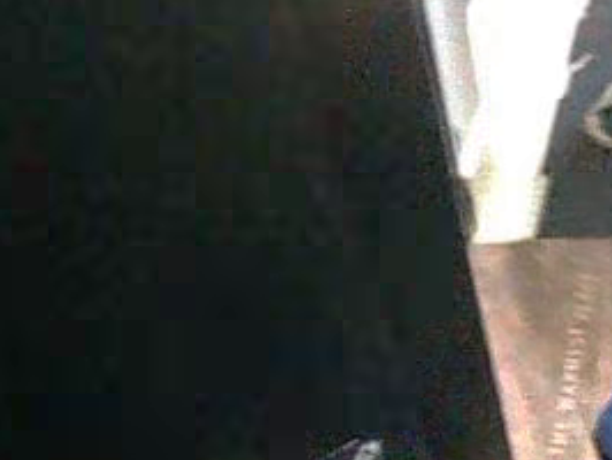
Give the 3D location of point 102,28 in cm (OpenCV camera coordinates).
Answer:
(-2.7, -2.7, 13.6)

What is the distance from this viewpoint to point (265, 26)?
0.18m

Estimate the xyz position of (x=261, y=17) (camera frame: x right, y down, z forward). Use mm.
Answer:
(-8, -39, 183)

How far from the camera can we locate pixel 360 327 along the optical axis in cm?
21.7

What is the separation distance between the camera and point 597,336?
3.377 feet

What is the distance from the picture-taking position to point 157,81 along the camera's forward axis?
148mm

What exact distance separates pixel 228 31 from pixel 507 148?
120.6 centimetres

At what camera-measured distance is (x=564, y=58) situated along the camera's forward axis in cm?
147.6

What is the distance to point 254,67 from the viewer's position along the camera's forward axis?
0.18 meters

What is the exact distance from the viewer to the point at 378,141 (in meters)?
0.24

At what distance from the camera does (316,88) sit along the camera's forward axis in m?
0.20

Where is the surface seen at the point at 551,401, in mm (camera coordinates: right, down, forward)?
(262, 184, 976)

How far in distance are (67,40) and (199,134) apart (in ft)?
0.11

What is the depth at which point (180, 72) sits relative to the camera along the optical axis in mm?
155
